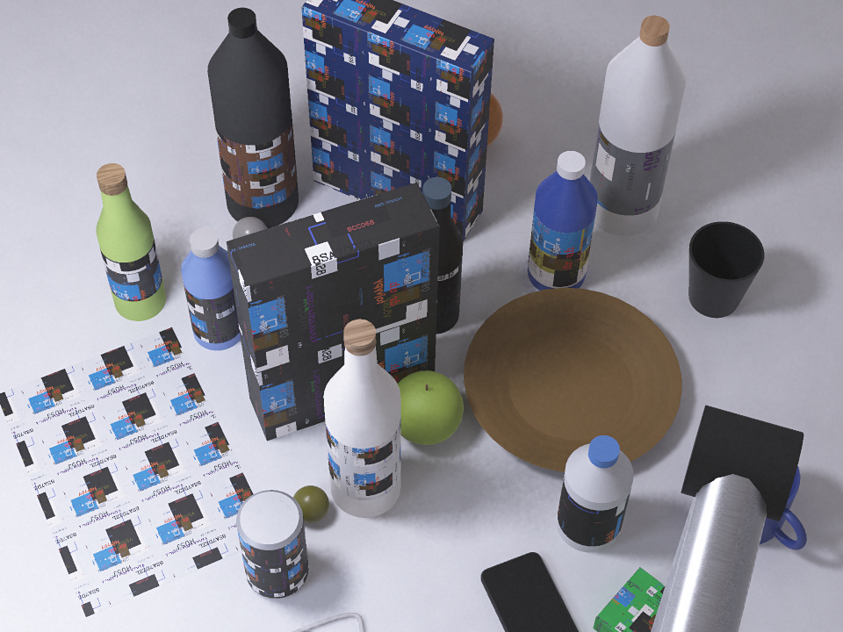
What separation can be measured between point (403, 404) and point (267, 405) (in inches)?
5.71

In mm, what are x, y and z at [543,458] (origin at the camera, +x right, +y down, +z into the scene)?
(133, 154, 1753)

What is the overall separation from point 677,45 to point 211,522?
89.6 cm

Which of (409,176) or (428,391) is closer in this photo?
(428,391)

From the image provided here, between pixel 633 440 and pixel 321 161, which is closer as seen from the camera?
pixel 633 440

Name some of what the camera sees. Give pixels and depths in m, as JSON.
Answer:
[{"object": "bottle", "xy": [254, 123], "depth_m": 1.789}]

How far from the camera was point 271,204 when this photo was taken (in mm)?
1912

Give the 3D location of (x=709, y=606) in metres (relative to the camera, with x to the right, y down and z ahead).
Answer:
(0.178, 0.179, 1.002)

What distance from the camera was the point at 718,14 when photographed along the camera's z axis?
7.072ft

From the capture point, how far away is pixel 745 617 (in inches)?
65.80

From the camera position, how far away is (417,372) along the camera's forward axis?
69.28 inches

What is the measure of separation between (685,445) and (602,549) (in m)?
0.162

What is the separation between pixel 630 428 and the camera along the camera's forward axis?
1786 mm

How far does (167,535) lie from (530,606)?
1.282 ft

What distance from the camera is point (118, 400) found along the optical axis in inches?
71.24

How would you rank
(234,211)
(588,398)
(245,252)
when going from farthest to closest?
1. (234,211)
2. (588,398)
3. (245,252)

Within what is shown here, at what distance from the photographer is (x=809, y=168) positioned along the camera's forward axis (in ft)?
6.591

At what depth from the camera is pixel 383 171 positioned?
190.2 centimetres
